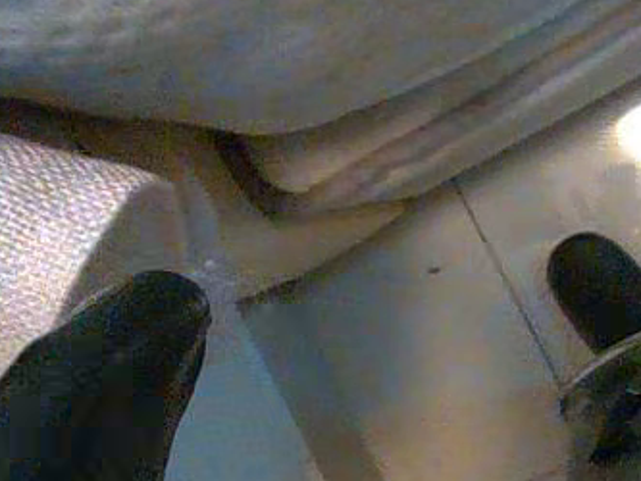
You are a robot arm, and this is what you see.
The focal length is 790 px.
> How far does the spot at pixel x=220, y=29 lie from the point of view of this shot, in cm? Tell me briefly.
It's about 17.5 centimetres away.
> Pick the farther one: the spot at pixel x=541, y=349 or the spot at pixel x=326, y=202. Tell me briefly.
The more distant is the spot at pixel x=541, y=349.
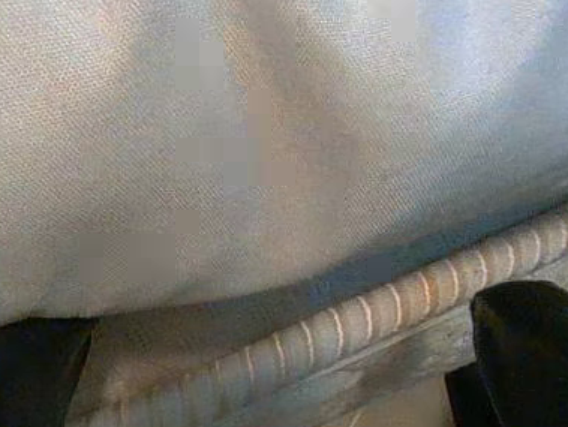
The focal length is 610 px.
> How far does the spot at pixel x=546, y=147 lie from the point of view of this shot, in cm? Tell me briefly.
It's about 9.7 centimetres away.
> Pick the farther one: the spot at pixel x=489, y=165 or the spot at pixel x=17, y=369. Tell me briefly.
The more distant is the spot at pixel x=489, y=165.
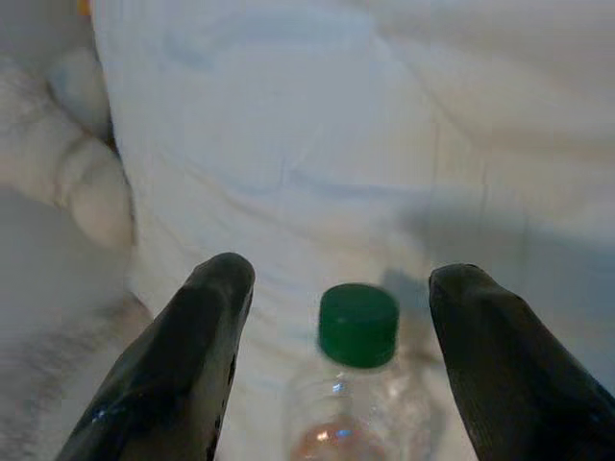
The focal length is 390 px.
> How far does the spot at pixel x=393, y=321 lie from the point of view of this shot, in cm? Tell me briefly.
It's about 12.6 centimetres away.
> Pick the farther one: the spot at pixel x=360, y=74 or the spot at pixel x=551, y=24. Tell me briefly.
The more distant is the spot at pixel x=360, y=74.
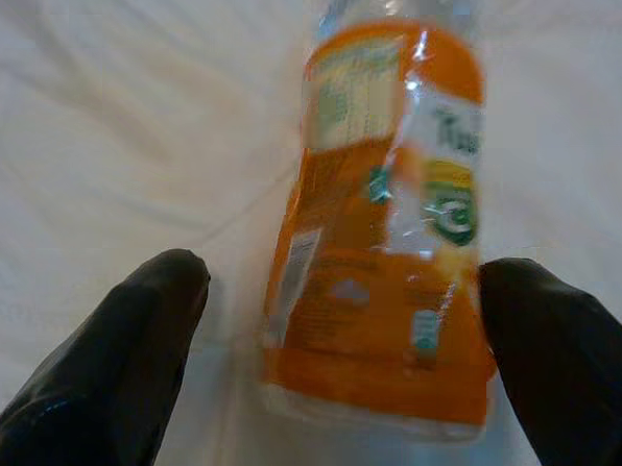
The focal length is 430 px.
> How far does the spot at pixel x=282, y=251 lie from the point of view of this shot, in cm? Tell me briefly.
It's about 9.9 centimetres away.
> Pick the farther one: the spot at pixel x=239, y=336 or the spot at pixel x=516, y=405. Tell me briefly.
The more distant is the spot at pixel x=239, y=336.
